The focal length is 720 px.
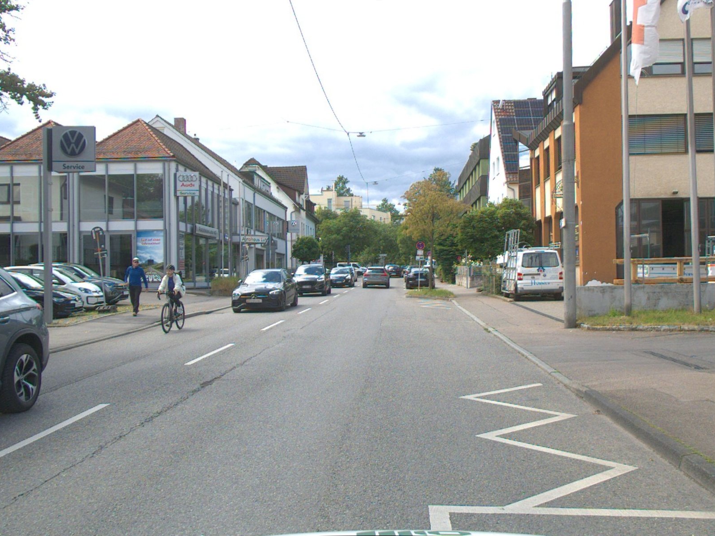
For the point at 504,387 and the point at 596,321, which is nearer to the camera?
the point at 504,387

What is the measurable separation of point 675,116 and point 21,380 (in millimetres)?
26022

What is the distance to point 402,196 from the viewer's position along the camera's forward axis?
116 feet

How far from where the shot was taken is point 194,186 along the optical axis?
37715 mm

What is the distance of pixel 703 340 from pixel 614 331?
7.90 feet

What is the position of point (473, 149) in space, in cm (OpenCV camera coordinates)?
(1047, -1015, 6482)

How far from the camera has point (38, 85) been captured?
14129 millimetres

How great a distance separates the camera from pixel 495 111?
49799 millimetres

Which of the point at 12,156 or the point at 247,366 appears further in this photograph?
the point at 12,156

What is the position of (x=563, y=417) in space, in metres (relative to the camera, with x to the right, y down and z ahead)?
(2.09, 1.46, 7.30)

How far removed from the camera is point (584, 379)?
955cm

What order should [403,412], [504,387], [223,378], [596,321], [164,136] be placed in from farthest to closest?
[164,136]
[596,321]
[223,378]
[504,387]
[403,412]

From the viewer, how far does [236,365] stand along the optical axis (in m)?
11.1

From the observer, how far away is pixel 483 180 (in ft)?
195

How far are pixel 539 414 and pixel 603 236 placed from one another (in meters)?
21.4

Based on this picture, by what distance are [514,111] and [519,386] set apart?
43349mm

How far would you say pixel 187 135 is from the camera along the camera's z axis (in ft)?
192

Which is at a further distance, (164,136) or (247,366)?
(164,136)

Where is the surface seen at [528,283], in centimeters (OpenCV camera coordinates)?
(668, 58, 2801)

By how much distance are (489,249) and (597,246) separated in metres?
8.24

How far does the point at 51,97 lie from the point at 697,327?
13431mm

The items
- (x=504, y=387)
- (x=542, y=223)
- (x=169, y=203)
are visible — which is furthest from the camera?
(x=169, y=203)

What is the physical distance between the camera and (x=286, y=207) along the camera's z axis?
72.6 meters
